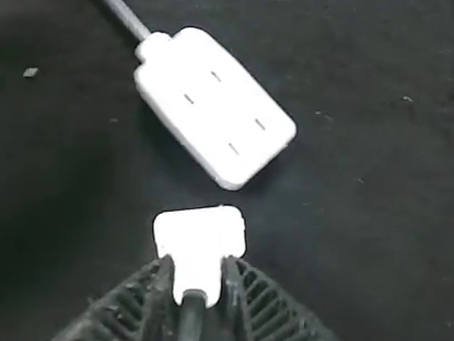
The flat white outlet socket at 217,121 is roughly 0.032 meters across.
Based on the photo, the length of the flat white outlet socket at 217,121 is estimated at 0.059 meters.
